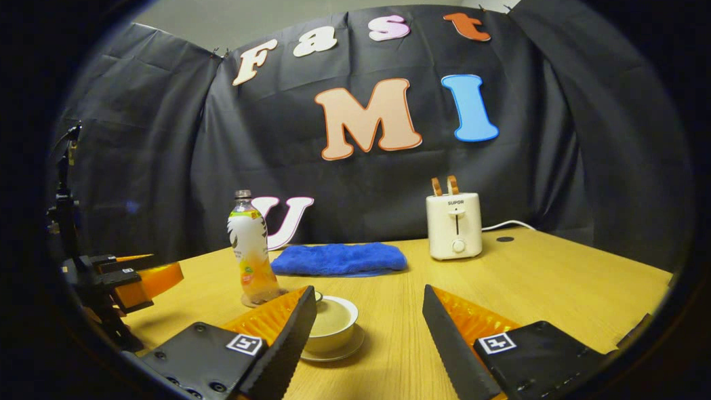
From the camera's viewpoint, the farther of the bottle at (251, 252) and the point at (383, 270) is the point at (383, 270).
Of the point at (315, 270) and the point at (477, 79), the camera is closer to the point at (315, 270).
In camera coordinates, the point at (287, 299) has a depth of 12.4cm.
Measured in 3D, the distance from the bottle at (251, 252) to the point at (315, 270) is 19.7cm.
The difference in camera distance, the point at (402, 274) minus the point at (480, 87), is -21.3cm.
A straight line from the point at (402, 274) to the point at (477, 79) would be 83.9cm long.
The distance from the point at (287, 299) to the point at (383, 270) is 35.8cm.
